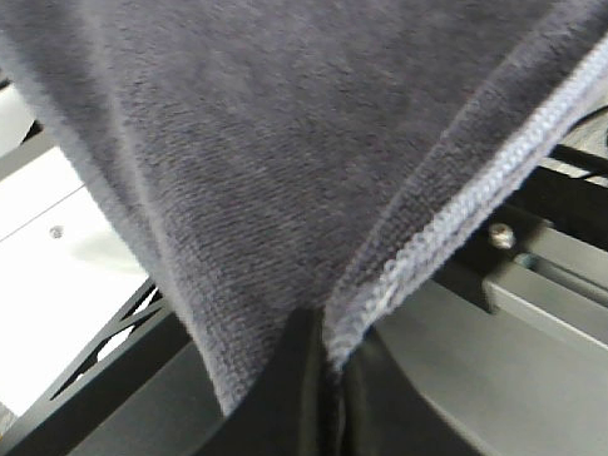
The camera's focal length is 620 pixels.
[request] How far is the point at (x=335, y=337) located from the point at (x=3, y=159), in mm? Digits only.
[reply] 400
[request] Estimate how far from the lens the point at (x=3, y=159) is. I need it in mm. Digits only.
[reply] 436
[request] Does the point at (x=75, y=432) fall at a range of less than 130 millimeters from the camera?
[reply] No.
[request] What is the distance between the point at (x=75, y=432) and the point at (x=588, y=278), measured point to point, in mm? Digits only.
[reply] 231
